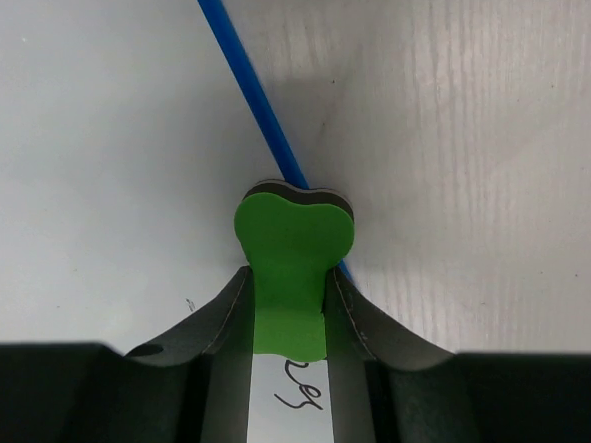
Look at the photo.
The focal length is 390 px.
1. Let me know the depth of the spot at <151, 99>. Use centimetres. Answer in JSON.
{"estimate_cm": 14.0}
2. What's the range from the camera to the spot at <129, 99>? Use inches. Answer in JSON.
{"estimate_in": 5.6}
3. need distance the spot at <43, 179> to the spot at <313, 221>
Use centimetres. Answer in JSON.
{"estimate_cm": 11.5}
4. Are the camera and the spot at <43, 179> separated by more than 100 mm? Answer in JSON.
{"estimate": true}
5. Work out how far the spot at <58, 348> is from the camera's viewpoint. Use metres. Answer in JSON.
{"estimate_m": 0.034}
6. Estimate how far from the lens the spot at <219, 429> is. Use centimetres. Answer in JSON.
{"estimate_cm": 7.2}
